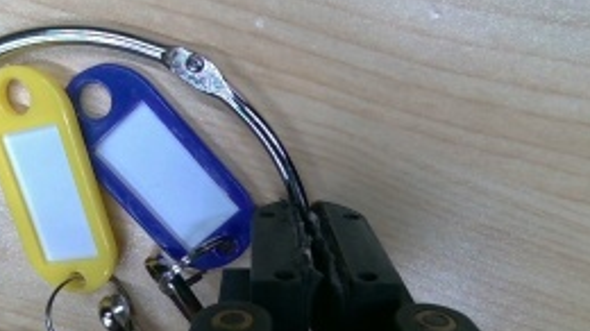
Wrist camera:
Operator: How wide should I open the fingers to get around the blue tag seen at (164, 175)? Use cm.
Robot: roughly 2.2 cm
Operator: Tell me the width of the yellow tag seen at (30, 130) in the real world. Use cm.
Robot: roughly 1.9 cm
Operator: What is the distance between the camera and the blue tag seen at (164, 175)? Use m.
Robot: roughly 0.101 m
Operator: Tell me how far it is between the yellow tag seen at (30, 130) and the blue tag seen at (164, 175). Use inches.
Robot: roughly 1.1 in
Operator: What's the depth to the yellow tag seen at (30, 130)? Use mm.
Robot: roughly 96 mm
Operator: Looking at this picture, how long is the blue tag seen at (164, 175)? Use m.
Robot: roughly 0.048 m
